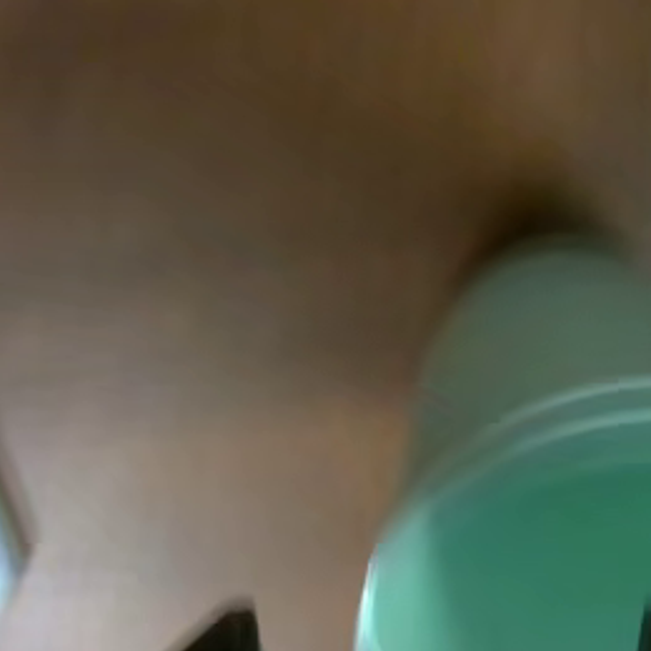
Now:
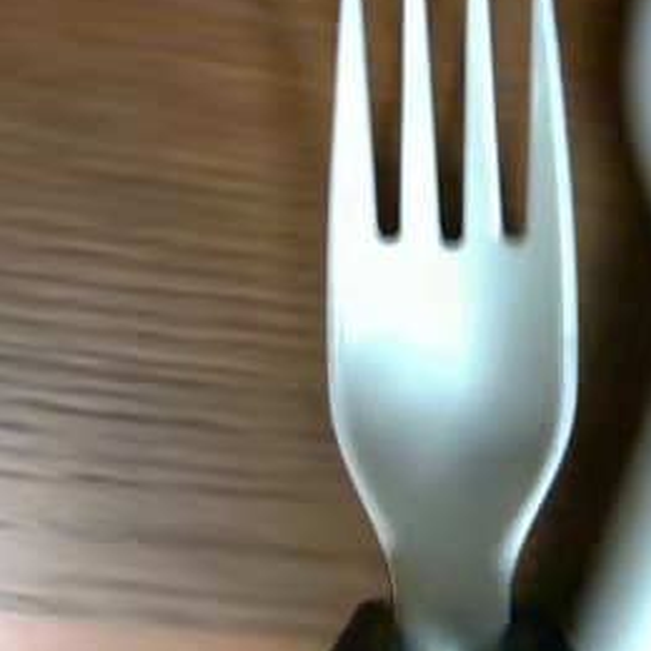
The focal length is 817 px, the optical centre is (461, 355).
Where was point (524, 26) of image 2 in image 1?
out of view
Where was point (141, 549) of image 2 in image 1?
out of view
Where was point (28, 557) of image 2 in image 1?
out of view
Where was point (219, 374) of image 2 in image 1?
out of view
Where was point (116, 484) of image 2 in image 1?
out of view
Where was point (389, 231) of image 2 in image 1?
out of view
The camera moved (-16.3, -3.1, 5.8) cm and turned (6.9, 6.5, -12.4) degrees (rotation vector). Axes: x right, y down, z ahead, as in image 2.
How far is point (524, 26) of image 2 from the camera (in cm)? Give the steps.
In image 1: out of view, so can't triangulate
Depth ≈ 7.8 cm
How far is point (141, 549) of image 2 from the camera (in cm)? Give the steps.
In image 1: out of view, so can't triangulate
Depth ≈ 9.8 cm
